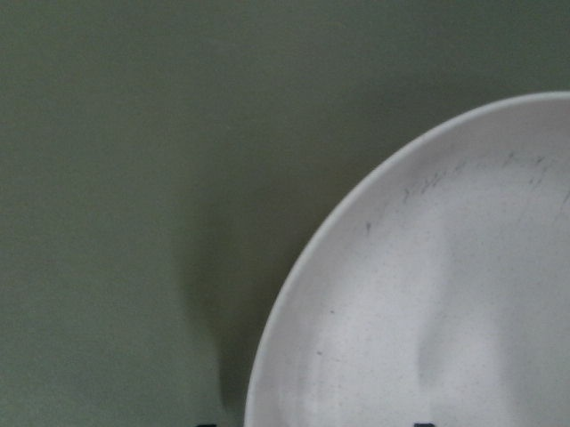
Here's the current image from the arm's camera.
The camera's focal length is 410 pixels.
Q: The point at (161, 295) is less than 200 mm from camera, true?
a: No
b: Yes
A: b
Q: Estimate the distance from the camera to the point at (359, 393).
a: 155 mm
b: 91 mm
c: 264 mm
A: a
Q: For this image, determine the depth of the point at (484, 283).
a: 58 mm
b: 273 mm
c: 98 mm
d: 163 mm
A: d
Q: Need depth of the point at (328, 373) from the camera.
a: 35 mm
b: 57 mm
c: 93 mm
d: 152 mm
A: d
